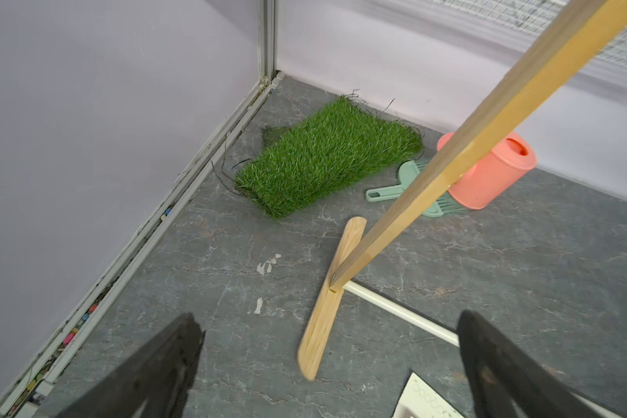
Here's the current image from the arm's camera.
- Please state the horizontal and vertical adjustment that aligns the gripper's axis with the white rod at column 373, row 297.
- 69 mm to the right / 211 mm down
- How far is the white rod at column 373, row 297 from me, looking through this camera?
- 362 mm
